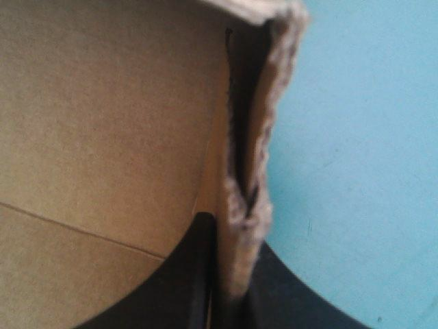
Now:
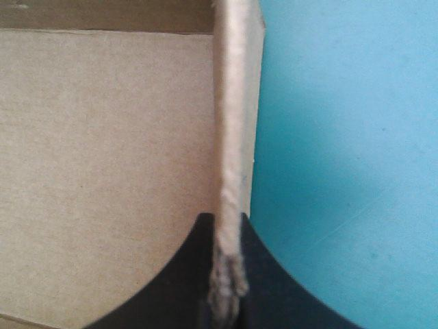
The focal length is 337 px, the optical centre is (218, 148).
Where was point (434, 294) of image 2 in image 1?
[392, 218]
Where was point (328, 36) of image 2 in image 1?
[348, 27]
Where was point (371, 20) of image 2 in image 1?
[377, 22]
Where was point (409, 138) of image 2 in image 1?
[390, 106]
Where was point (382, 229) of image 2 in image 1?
[363, 168]
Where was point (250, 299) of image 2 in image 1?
on the gripper
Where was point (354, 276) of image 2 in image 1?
[338, 200]
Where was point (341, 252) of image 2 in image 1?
[332, 182]
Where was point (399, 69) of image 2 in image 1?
[391, 58]
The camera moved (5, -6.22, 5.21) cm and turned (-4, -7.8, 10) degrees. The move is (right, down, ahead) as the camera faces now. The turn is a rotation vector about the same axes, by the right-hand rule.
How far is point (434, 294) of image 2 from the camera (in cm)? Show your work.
Match in image 1: (392, 218)
Lens distortion: small
Corrected for the turn = (392, 218) rotated by (4, 7.8, -10) degrees = (461, 161)
Disparity in y = 161 - 294 = -133 px
Pixels from centre = 161 - 148 = 13 px
Depth = (focal length * move down - pixels from centre * move ahead) / disparity = (337 * (-6.22) - 13 * 5.21) / (-133) = (-2096.14 - 67.73) / (-133) = -2163.87 / (-133) = 16.3 cm
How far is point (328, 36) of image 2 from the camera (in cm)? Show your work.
Match in image 1: (348, 27)
Lens distortion: small
Corrected for the turn = (348, 27) rotated by (4, 7.8, -10) degrees = (381, -36)
Disparity in y = -36 - 36 = -72 px
Pixels from centre = -36 - 148 = -184 px
Depth = (focal length * move down - pixels from centre * move ahead) / disparity = (337 * (-6.22) - (-184) * 5.21) / (-72) = (-2096.14 - (-958.64)) / (-72) = -1137.5 / (-72) = 15.8 cm
